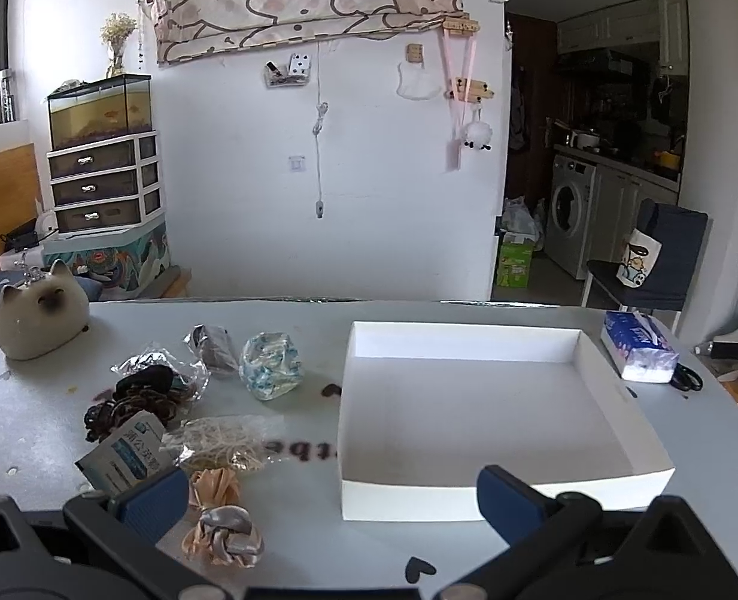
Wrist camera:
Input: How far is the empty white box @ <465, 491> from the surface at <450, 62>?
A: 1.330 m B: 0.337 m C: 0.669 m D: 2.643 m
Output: A
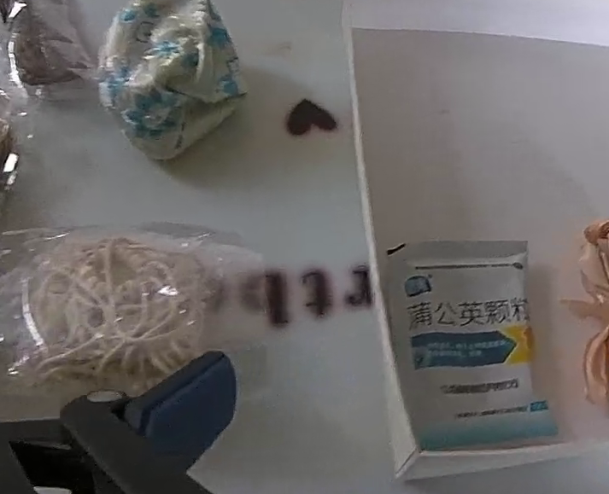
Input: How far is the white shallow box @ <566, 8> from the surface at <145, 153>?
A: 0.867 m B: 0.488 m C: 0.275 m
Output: C
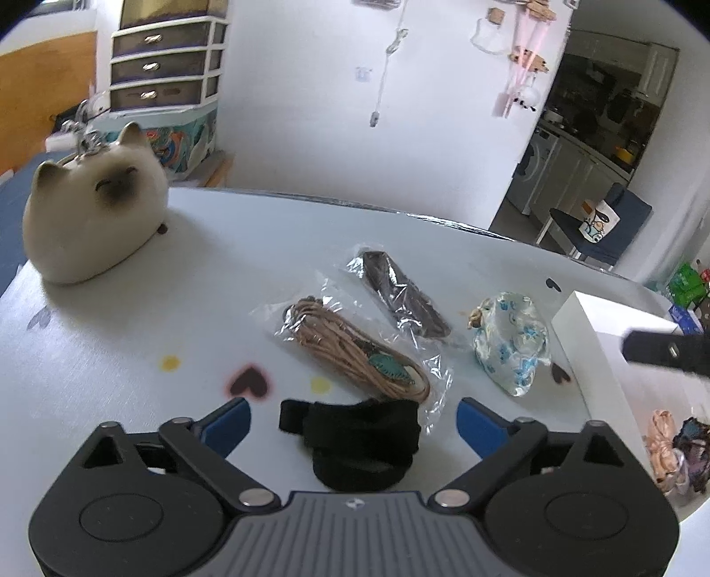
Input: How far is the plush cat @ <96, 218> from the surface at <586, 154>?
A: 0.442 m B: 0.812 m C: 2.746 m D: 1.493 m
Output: C
